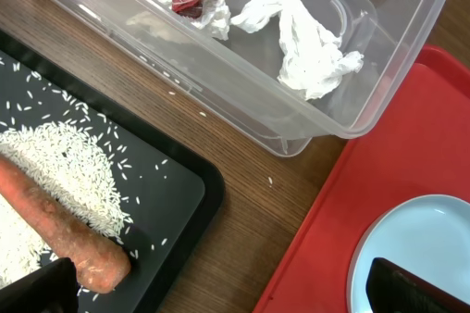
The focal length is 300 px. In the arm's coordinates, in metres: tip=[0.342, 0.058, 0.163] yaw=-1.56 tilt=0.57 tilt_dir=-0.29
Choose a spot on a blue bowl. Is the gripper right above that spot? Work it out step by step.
Blue bowl: at (434, 235)
Going straight down, the gripper lands at: (186, 222)
Error right in the picture ~ 0.253 m
Error up in the picture ~ -0.016 m
Picture right, in the arm's axes = (cos(yaw), sin(yaw)) = (cos(-1.56), sin(-1.56)) = (0.011, -1.000)
Picture up, in the arm's axes = (-sin(yaw), cos(yaw)) = (1.000, 0.011)
Move = error right * picture right + error up * picture up = 0.253 * (0.011, -1.000) + (-0.016) * (1.000, 0.011) = (-0.013, -0.253) m
New position = tip + move = (0.342, 0.058) + (-0.013, -0.253) = (0.329, -0.195) m
Distance to move = sqrt((-0.013)**2 + (-0.253)**2) = 0.253 m
Lined up (within 0.02 m)? 0.253 >= 0.02, so no
